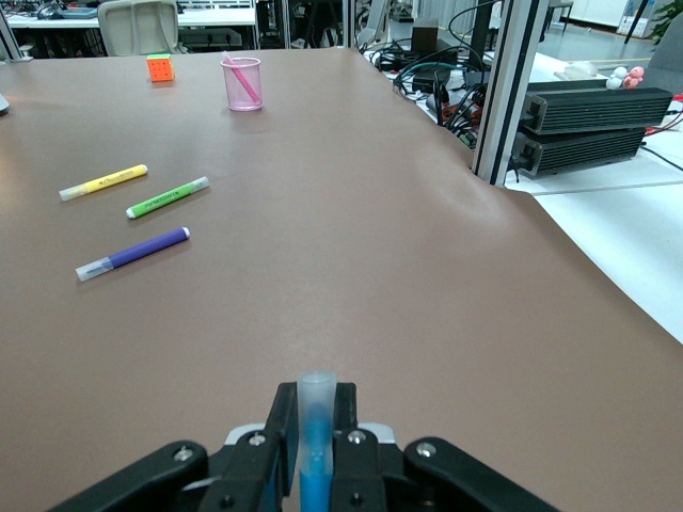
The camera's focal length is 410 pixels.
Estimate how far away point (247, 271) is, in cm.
47.1
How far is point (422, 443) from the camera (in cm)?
11.3
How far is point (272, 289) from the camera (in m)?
0.447
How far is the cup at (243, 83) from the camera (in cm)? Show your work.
True size ≈ 7.6 cm
Endpoints: (225, 85), (259, 83)
Size in the image = √((259 − 225)² + (85 − 83)²) = 34 px
Depth = focal length × true size ÷ size in the image = 410 × 7.6 ÷ 34 = 91.6 cm
